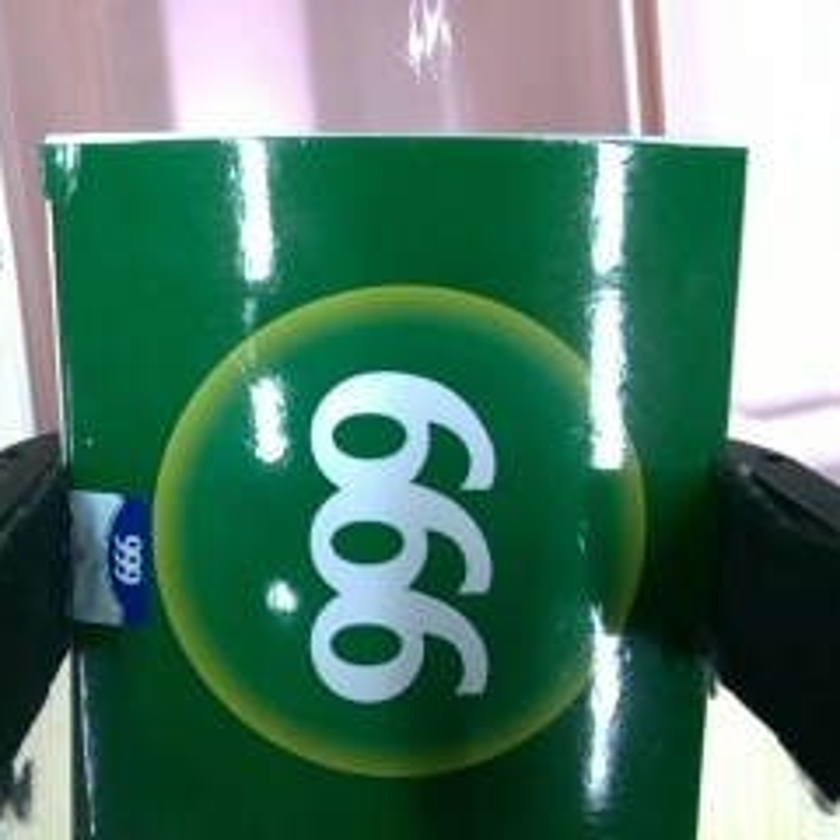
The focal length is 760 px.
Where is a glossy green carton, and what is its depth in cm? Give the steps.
Location: (397, 327)
Edge pixels: (71, 488), (708, 488)
Span in the image = 708 − 71 = 637 px
Physical span ≈ 6.6 cm
Distance = focal length × physical span / span in the image = 760 × 6.6 / 637 = 7.9 cm
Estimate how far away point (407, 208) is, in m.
0.07
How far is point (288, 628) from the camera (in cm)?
7.9
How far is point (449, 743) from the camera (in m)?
0.08
